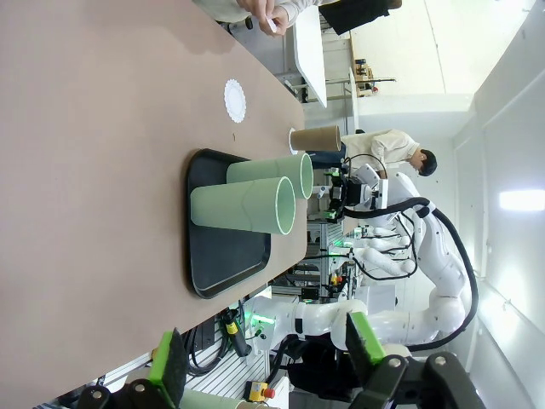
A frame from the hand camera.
1. Between the brown cup at x=316, y=137 and point x=366, y=57, which is further from where the shot was taken?
Point x=366, y=57
2. Quick one: depth of point x=522, y=179?
2.10 m
3. Point x=493, y=174 further away than point x=140, y=362? Reply YES or NO.
YES
